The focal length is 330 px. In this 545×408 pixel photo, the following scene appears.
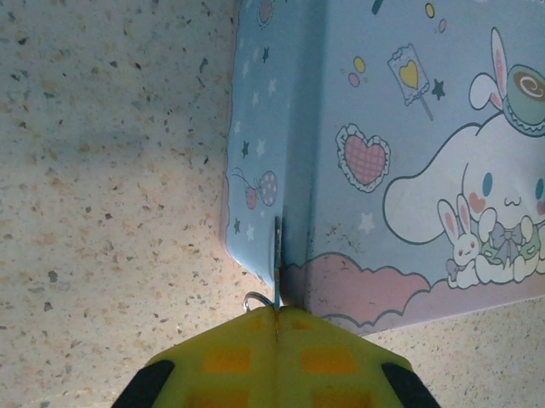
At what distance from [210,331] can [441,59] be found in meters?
0.099

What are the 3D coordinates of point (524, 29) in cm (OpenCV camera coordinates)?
(8.6, -6.0, 11.2)

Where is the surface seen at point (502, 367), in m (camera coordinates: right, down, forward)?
(0.197, 0.140, 0.280)

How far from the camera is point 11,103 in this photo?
113mm

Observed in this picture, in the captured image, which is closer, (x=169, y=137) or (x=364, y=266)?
(x=364, y=266)

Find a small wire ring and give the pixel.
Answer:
(255, 297)

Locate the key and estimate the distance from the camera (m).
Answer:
(278, 251), 0.089 m

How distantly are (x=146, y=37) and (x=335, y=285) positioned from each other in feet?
0.384

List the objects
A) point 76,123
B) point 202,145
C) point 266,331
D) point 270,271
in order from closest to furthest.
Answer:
1. point 266,331
2. point 270,271
3. point 76,123
4. point 202,145

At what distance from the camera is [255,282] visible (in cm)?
16.4

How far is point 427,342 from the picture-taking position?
0.230 metres

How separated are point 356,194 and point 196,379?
58 mm

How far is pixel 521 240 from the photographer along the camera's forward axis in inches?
4.83

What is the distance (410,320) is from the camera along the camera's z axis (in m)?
0.102

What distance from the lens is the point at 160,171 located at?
5.43 inches

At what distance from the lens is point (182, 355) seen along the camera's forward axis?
65mm

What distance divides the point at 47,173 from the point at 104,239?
0.104ft

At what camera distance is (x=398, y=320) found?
10.0 centimetres

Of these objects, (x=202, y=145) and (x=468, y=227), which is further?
(x=202, y=145)
